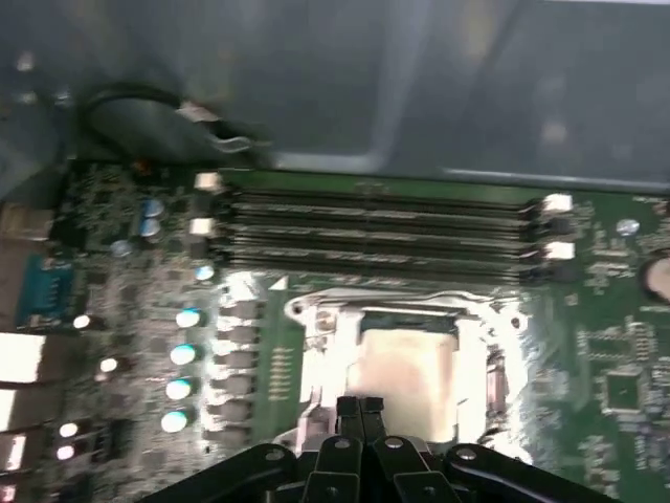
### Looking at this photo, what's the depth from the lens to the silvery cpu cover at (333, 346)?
~7 inches

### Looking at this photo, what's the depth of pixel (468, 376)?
~7 inches

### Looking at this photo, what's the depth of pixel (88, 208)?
~8 inches

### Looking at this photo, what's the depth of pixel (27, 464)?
~6 inches

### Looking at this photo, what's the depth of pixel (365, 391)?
~7 inches

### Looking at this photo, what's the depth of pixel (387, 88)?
~5 inches

